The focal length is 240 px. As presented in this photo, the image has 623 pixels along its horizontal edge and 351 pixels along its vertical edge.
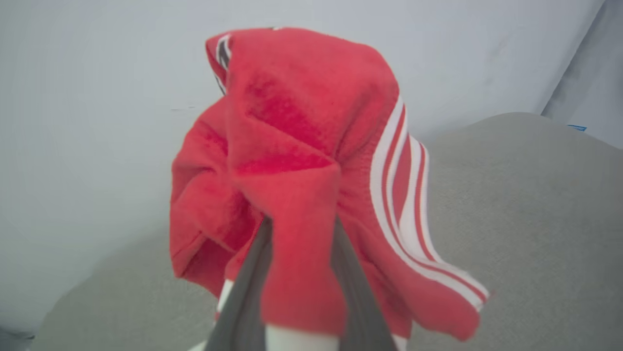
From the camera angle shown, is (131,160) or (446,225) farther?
(131,160)

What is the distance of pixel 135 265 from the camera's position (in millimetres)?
366

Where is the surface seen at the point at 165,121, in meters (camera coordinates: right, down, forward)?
(-0.255, -0.081, 0.410)

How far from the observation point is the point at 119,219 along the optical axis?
483mm

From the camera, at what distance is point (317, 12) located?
1.309 feet

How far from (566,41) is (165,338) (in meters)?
1.165

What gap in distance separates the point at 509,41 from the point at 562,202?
0.438 meters

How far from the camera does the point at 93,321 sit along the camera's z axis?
0.300 metres

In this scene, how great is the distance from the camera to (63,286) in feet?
1.717

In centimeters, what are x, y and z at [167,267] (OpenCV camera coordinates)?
(-22.0, 15.2, 35.5)

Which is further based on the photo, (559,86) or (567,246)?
(559,86)

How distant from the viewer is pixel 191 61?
375 millimetres

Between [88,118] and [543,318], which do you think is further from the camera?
[88,118]

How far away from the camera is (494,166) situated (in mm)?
467

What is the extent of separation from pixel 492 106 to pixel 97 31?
92.1cm

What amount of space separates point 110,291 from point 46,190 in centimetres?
23.8

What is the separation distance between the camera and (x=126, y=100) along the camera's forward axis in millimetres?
372
